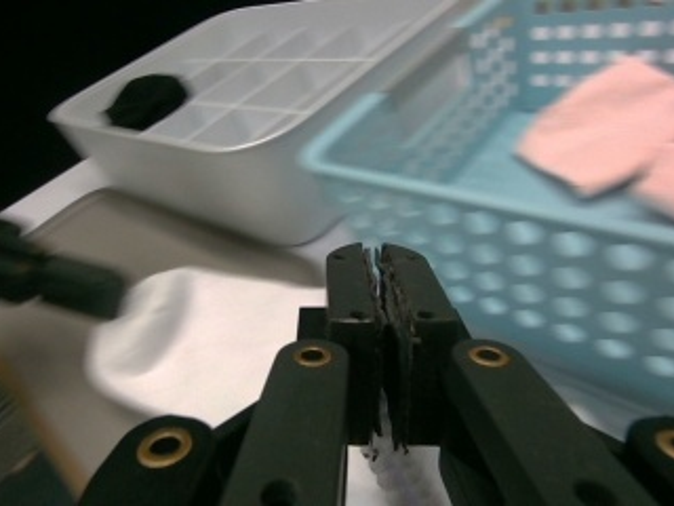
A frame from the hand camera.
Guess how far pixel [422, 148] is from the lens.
25.9 centimetres
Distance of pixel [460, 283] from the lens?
19.1 centimetres
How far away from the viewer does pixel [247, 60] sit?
43.2 centimetres
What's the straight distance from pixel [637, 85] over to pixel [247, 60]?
32.1 centimetres
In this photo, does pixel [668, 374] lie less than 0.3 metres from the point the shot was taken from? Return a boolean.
true
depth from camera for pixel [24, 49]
85.9 centimetres
